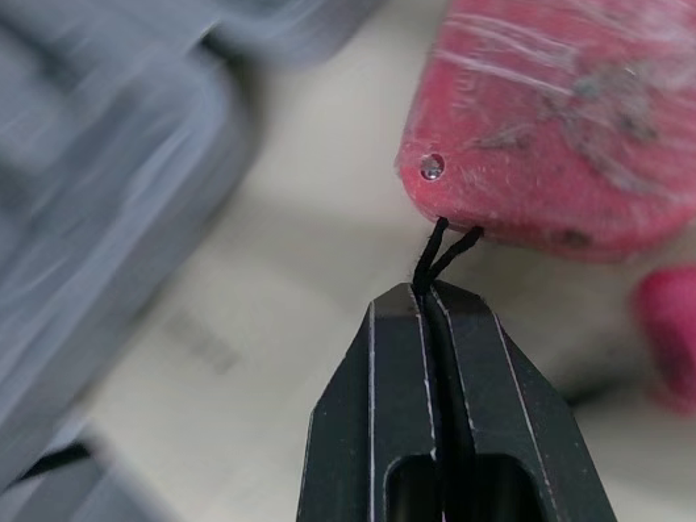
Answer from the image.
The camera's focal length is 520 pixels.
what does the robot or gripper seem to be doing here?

gripping a thin black cord

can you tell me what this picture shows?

a black gripper is closed around a thin black cord next to a worn, plastic-wrapped red object on a pale surface, with blurry grey shapes on the left and a bit of pinkish red on the right.

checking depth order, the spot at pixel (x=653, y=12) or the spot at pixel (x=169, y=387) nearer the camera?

The spot at pixel (x=653, y=12).

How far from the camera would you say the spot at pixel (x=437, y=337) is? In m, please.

0.076 metres.

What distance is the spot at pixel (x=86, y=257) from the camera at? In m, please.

0.114 metres.

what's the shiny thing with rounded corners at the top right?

it looks like a scuffed red case or device wrapped in clear plastic, though i can't tell exactly what it is.

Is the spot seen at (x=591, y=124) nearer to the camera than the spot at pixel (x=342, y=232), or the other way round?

The spot seen at (x=591, y=124).

